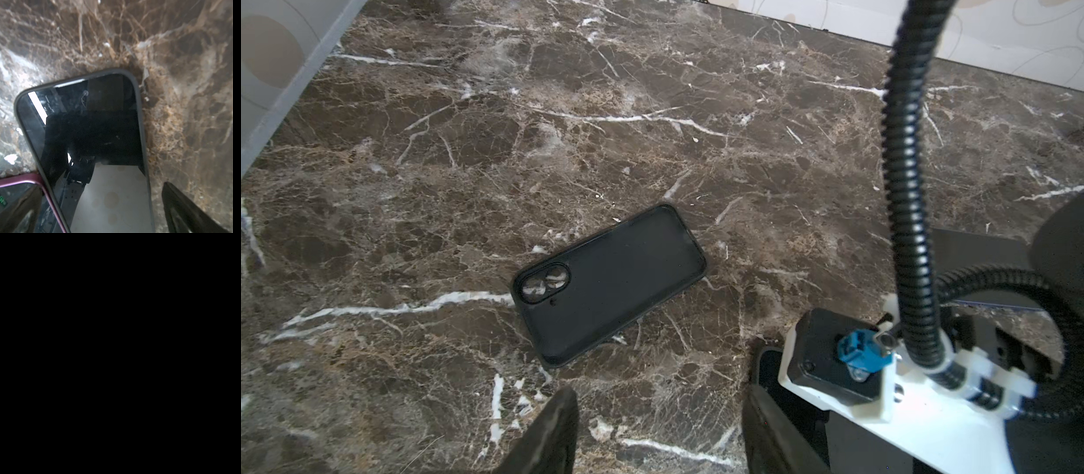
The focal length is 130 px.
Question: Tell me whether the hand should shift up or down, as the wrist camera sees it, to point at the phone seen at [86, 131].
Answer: up

